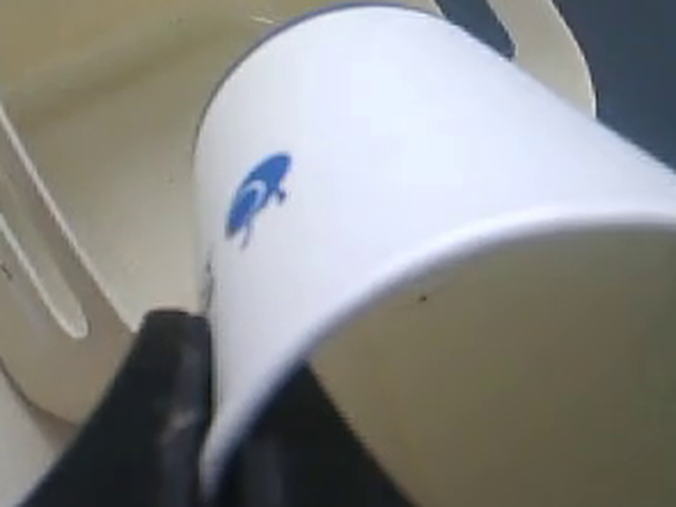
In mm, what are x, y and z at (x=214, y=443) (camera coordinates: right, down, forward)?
(-10, 15, 93)

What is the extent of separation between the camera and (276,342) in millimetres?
99

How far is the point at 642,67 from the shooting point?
0.889m

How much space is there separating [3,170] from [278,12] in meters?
0.249

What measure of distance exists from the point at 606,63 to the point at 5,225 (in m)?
0.634

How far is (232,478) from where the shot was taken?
0.094m

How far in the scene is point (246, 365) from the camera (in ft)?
0.332

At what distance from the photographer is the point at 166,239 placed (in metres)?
0.506

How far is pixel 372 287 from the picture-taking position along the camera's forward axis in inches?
3.78

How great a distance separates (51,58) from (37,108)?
23 millimetres

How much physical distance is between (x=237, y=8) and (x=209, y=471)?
0.485 metres

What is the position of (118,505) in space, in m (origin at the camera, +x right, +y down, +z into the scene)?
(-0.015, 0.017, 0.081)

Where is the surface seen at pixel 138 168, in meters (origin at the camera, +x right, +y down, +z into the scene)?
(-0.090, -0.038, 0.509)

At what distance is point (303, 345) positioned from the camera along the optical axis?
0.320 feet

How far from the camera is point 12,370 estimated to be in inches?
17.48

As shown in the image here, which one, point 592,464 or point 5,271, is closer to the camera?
point 592,464

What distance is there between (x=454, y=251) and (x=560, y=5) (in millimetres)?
842

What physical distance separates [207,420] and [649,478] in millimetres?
74

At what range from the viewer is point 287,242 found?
110 millimetres
